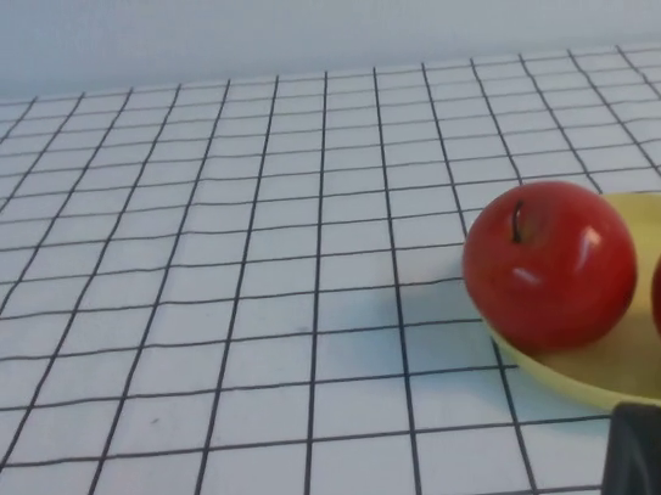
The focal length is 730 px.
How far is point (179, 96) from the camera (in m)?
0.725
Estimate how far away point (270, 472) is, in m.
0.333
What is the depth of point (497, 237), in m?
0.340
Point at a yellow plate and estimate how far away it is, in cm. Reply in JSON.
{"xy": [628, 365], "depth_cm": 35.8}
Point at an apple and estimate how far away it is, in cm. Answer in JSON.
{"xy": [548, 252], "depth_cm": 32.7}
